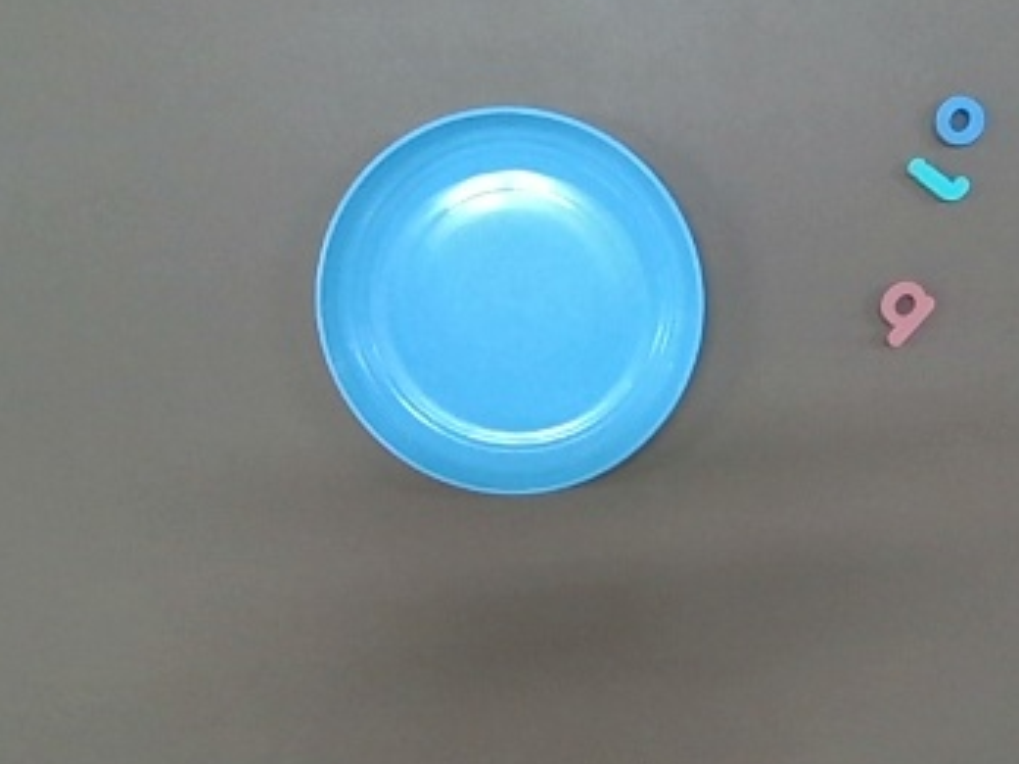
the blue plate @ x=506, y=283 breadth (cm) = 19.7
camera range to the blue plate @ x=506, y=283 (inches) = 23.5
